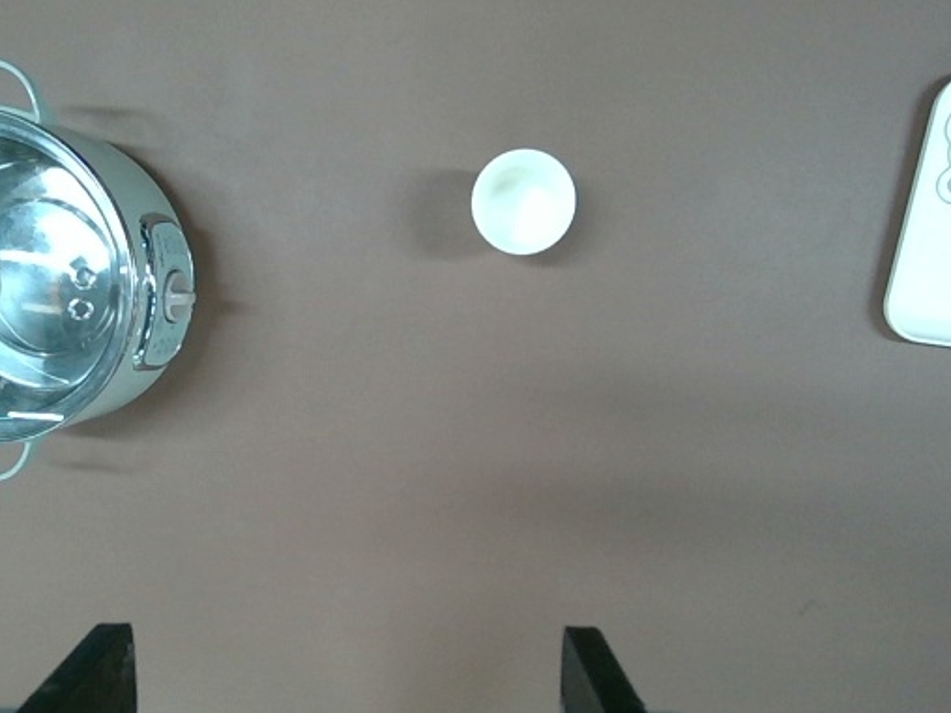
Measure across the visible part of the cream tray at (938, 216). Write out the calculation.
Physical size ≈ 20.2 cm
Edges: (934, 100), (934, 345)
Apparent size = 345 - 100 = 245 px
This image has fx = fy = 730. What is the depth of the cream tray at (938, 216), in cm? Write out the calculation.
Distance from the camera = focal length × physical size / apparent size = 730 × 20.2 / 245 = 60.2 cm
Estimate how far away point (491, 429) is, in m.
0.657
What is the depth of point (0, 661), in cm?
72.0
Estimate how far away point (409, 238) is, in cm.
63.5
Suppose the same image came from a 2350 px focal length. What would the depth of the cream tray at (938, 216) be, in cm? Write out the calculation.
Distance from the camera = focal length × physical size / apparent size = 2350 × 20.2 / 245 = 193.8 cm
